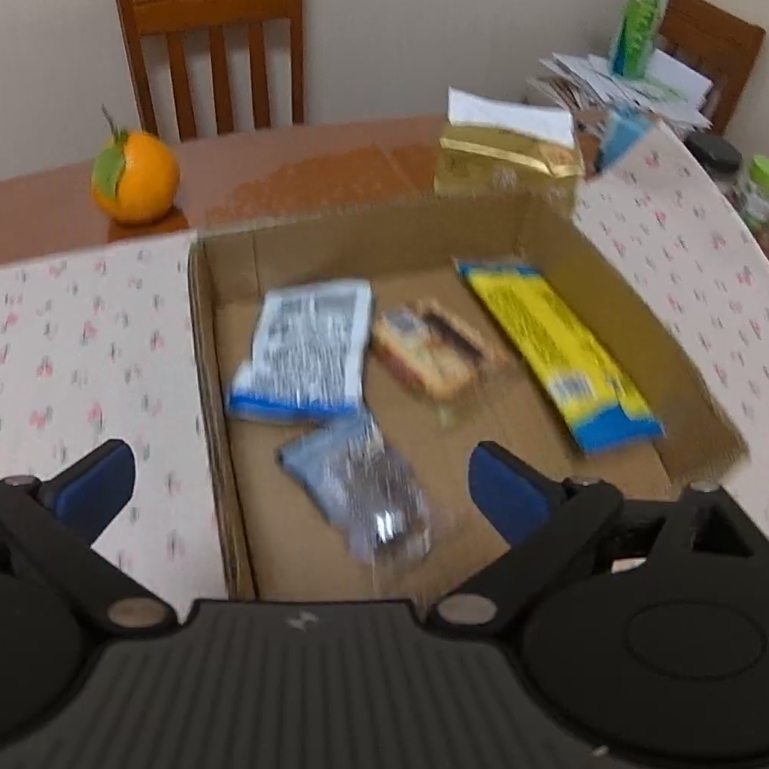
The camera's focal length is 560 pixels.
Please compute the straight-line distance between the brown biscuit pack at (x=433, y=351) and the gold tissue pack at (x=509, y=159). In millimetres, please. 227 millimetres
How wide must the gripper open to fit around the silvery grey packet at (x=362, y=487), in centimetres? 4.9 centimetres
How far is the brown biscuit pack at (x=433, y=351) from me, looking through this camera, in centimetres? 31.7 centimetres
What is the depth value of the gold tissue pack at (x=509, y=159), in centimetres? 44.8 centimetres
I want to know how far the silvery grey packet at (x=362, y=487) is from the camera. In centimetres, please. 26.1 centimetres
